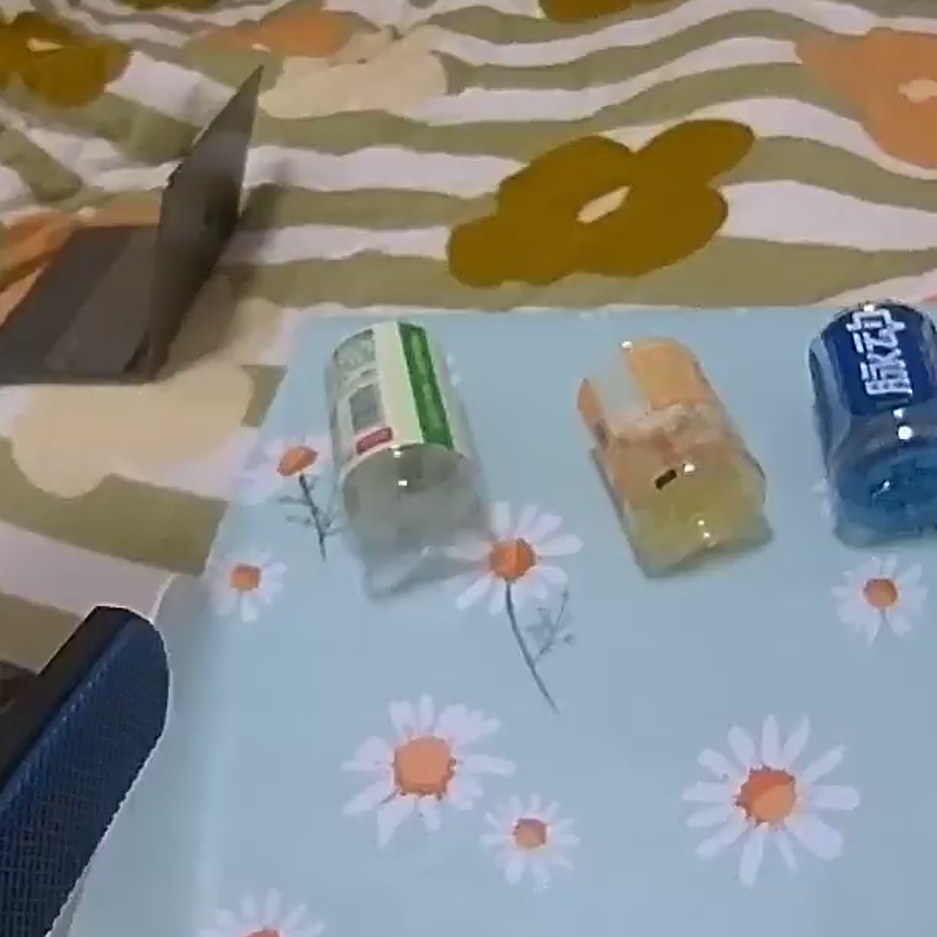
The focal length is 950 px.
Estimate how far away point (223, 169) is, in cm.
89.4
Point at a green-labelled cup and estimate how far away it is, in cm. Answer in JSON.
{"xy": [399, 433], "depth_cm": 39.4}
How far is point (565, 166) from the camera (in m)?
0.97
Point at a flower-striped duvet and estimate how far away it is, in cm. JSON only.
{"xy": [659, 129], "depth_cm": 96.9}
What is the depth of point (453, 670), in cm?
37.8
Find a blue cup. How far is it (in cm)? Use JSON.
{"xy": [894, 402], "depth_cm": 37.5}
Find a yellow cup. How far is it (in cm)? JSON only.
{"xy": [674, 456], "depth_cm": 37.5}
